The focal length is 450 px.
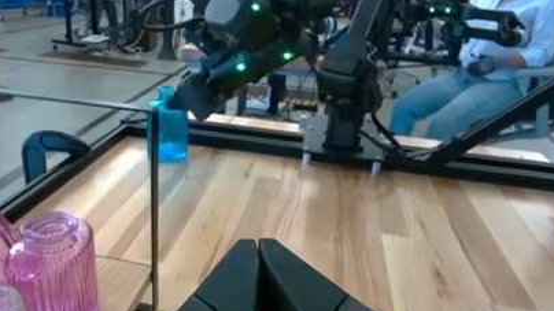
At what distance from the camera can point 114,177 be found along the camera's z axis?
60.1 centimetres

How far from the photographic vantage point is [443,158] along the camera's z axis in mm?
715

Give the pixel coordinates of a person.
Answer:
(532, 18)

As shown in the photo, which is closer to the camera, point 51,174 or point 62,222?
point 62,222

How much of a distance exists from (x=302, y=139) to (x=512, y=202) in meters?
0.324

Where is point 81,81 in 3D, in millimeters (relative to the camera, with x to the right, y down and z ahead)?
(-1837, -700, 4024)

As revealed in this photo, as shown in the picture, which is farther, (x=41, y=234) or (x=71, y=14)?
(x=71, y=14)

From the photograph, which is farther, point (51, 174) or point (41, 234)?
point (51, 174)

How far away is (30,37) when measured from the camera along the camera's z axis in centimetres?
480.9

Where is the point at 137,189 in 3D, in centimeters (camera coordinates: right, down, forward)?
(-18.7, 4.6, 57.8)

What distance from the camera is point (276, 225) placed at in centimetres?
52.8

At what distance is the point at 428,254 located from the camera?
507mm

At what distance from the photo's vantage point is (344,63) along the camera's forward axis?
2.190ft

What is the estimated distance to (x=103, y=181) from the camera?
1.932ft

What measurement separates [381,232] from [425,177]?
0.205m

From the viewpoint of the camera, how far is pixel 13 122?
312.8 centimetres

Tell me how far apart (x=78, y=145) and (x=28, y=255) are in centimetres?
40.8

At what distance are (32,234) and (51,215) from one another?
0.067ft
